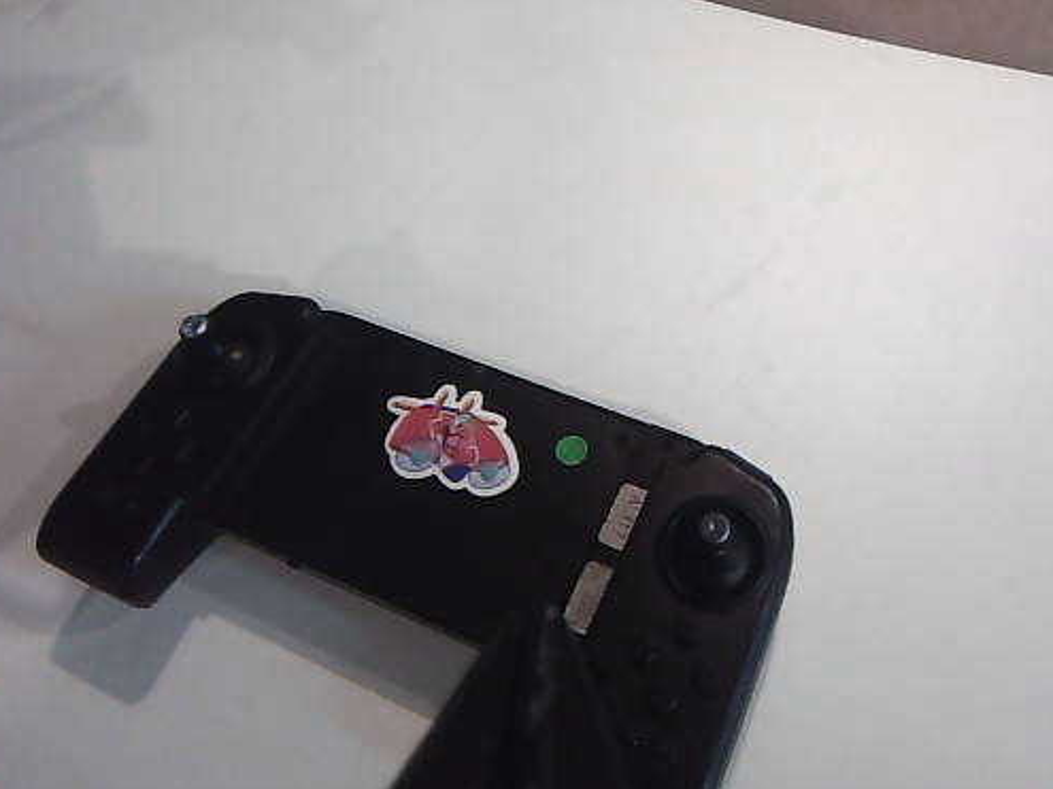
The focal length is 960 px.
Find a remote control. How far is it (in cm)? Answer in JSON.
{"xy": [469, 494], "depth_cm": 29.5}
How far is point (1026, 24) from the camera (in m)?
1.312
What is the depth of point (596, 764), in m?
0.079
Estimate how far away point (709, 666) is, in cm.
25.2
